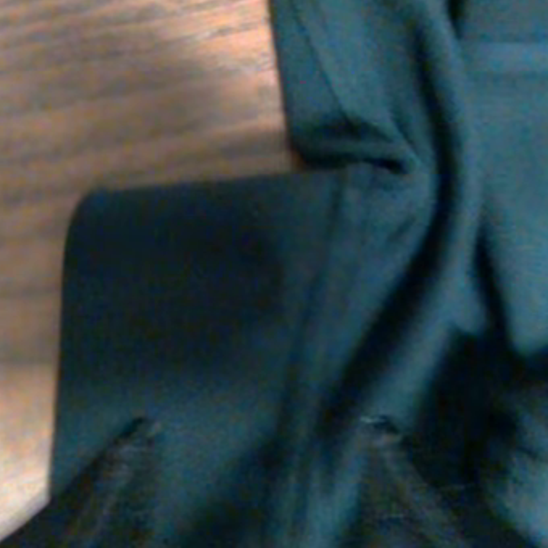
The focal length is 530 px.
- How far left or right of the fingertips is the black fabric near (492, 284), in centimeters? Answer in JSON. Use signs: + is right.
- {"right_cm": 6.5}
- How far ahead, along the approach direction, is the black fabric near (492, 284) from the gripper fingers, in centimeters? Answer in JSON.
- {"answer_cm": 5.7}
